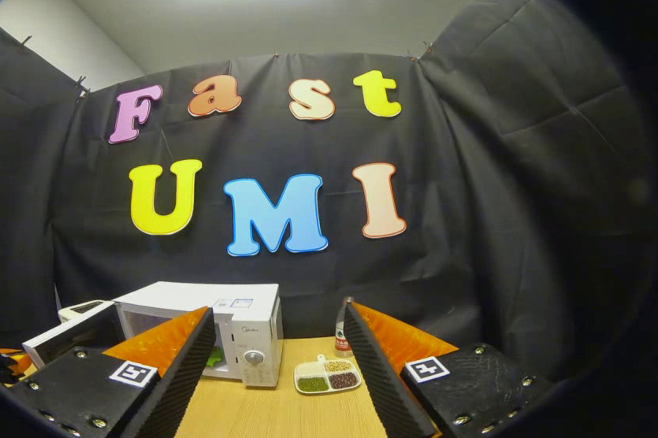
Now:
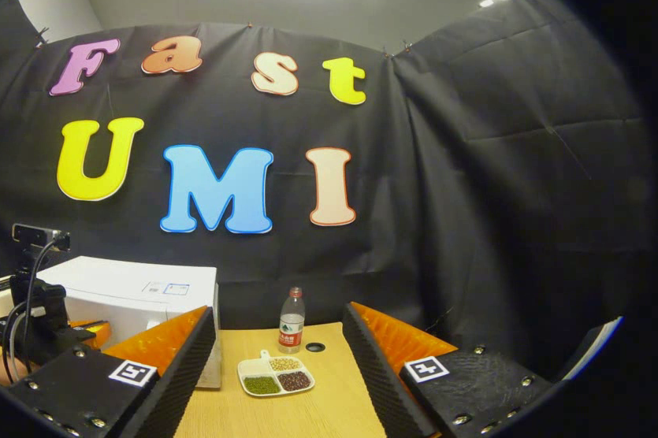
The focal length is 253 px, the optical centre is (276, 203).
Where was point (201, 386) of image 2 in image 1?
[257, 385]
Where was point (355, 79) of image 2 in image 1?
[387, 90]
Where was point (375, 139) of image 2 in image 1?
[417, 147]
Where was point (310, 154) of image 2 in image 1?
[356, 172]
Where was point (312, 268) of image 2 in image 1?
[369, 278]
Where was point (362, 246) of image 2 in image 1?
[416, 252]
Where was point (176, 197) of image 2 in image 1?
[239, 225]
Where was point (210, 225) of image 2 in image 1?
[272, 247]
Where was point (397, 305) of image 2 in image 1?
[452, 307]
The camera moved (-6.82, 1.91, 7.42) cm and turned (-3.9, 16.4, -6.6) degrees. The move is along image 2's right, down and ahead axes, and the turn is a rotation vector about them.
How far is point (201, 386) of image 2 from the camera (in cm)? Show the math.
Match in image 1: (257, 385)
Lens distortion: too large to triangulate
Estimated depth ≈ 36.6 cm
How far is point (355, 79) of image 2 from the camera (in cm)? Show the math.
Match in image 1: (387, 90)
Lens distortion: too large to triangulate
Estimated depth ≈ 94.7 cm
